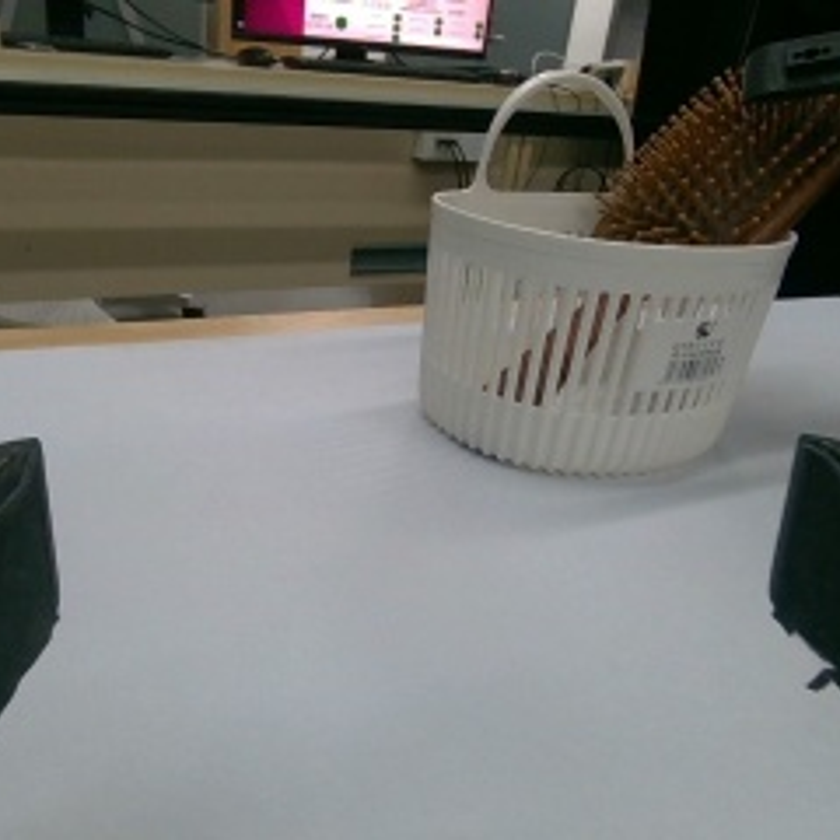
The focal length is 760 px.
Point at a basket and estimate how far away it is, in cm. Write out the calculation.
Pixel: (589, 334)
Edge pixels: (432, 225), (753, 346)
Apparent size = √((753 - 432)² + (346 - 225)²) = 343 px
True size ≈ 14.5 cm
Distance from the camera = focal length · true size / apparent size = 760 · 14.5 / 343 = 32.1 cm
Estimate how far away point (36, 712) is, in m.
0.19
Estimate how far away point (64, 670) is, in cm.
20.7
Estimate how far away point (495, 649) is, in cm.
22.7
